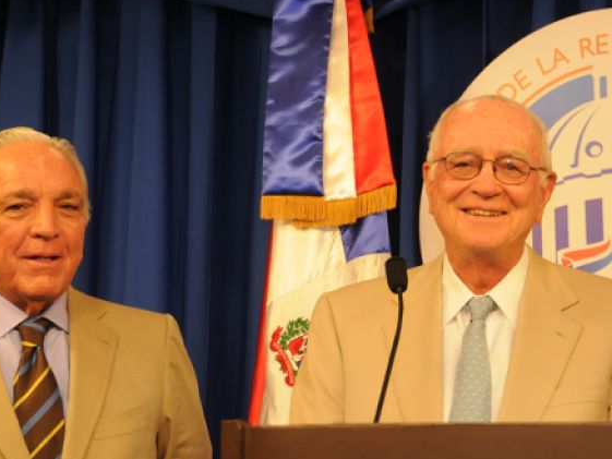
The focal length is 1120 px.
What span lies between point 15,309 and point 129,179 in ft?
4.38

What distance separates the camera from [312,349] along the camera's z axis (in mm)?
2392

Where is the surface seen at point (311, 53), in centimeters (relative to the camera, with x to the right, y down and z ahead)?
(2, -51, 326)

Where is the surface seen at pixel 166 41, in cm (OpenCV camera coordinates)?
(-47, -63, 374)

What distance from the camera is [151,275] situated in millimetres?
3580

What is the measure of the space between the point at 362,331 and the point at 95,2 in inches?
78.0

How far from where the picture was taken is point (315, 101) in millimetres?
3243

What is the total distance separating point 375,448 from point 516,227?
1144mm

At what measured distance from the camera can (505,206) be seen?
92.8 inches

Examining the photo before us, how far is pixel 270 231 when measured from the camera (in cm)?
353

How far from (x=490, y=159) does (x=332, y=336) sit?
50cm

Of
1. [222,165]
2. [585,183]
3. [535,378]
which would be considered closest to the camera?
[535,378]

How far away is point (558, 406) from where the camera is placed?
2161mm

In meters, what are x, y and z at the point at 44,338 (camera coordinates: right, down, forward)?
(-0.56, 0.23, 2.39)

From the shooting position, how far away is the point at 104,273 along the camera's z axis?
373cm

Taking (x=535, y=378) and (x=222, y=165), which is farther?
(x=222, y=165)

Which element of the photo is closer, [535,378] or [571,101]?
[535,378]

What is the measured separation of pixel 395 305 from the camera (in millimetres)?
2378

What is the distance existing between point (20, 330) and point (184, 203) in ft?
4.55

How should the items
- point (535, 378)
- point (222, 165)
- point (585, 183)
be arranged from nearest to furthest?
point (535, 378)
point (585, 183)
point (222, 165)

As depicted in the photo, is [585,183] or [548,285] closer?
[548,285]

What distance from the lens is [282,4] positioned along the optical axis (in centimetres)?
332

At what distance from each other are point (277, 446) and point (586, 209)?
6.40 ft
